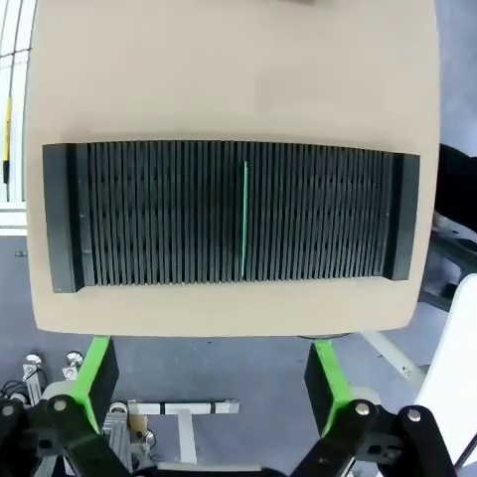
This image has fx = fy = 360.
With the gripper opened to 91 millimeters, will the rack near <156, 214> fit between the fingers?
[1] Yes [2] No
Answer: [2]
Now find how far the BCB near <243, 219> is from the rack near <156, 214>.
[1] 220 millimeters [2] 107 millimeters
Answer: [2]
